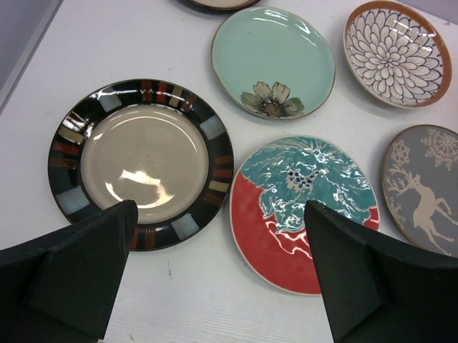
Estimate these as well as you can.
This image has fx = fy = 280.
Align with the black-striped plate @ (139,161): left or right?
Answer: I'm going with left.
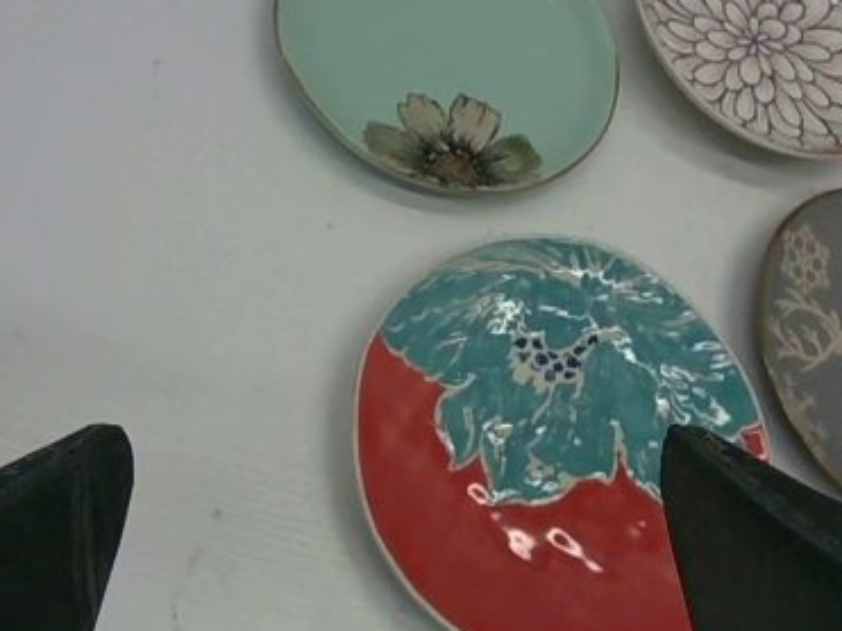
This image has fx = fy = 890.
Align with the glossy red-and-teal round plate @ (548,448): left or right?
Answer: I'm going with right.
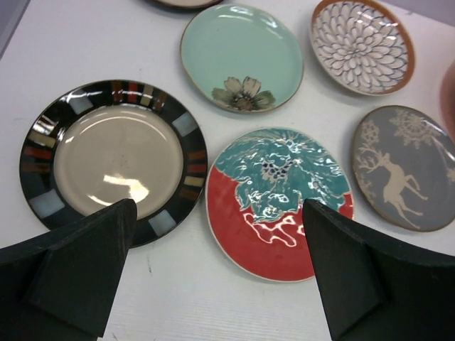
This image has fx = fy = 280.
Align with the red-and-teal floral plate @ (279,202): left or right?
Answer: I'm going with right.
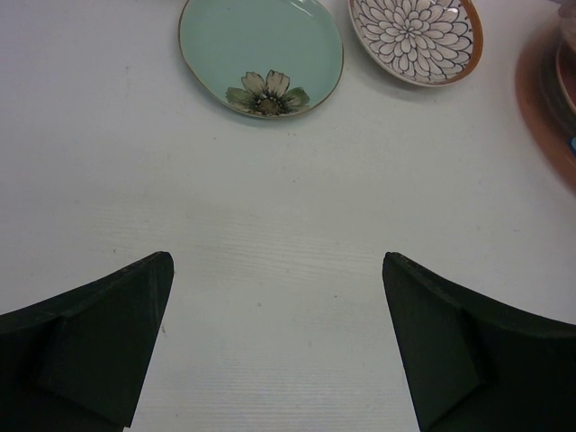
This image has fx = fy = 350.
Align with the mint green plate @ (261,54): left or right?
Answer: I'm going with left.
